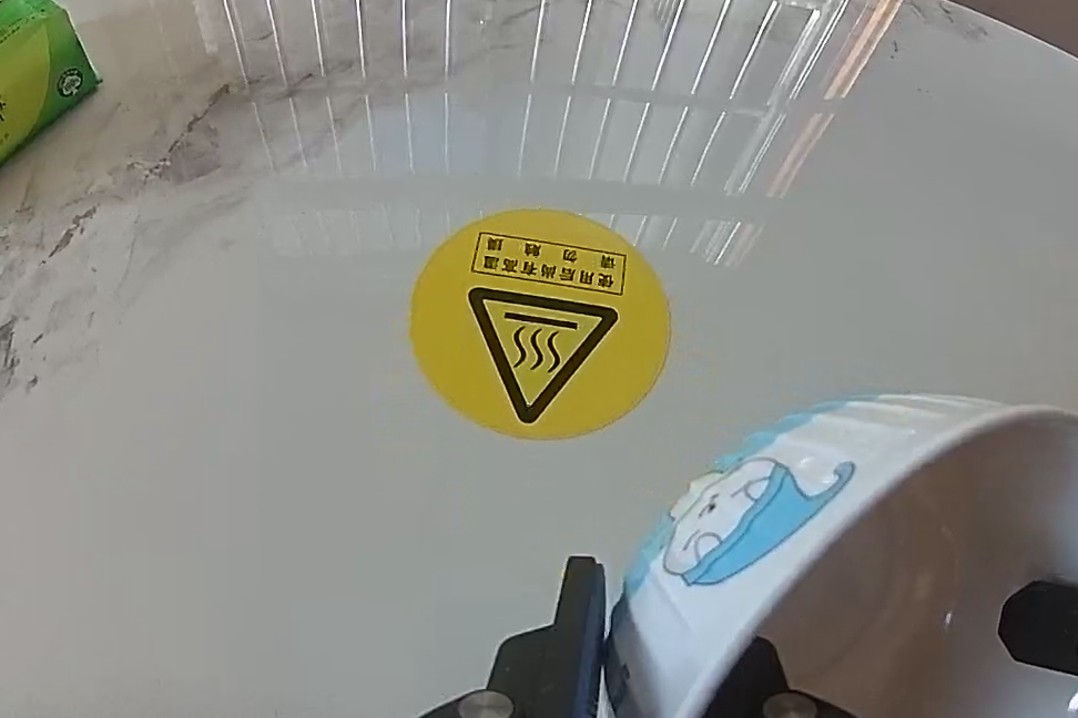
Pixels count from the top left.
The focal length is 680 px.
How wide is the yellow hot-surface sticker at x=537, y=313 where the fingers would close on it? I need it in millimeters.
98
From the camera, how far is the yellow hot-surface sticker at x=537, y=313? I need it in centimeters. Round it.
25
